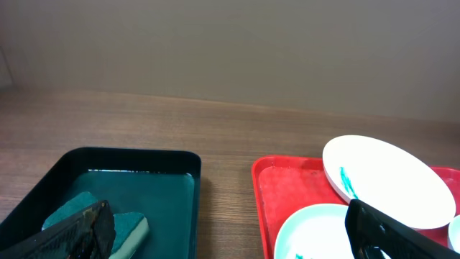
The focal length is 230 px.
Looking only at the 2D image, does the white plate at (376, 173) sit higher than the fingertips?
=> yes
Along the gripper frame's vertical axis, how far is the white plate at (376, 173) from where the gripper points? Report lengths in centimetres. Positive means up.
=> -16.9
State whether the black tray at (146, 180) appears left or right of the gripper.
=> left
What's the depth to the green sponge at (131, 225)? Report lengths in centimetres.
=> 24.0
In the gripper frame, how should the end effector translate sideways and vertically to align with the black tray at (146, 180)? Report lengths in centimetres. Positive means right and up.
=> (-12.1, -13.9)
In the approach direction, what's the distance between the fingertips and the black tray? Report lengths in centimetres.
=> 19.8
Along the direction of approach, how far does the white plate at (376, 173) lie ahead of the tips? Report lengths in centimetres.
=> 25.3
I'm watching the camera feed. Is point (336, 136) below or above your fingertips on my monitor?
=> above
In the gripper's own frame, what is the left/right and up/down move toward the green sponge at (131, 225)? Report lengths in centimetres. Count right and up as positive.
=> (-10.2, -12.2)
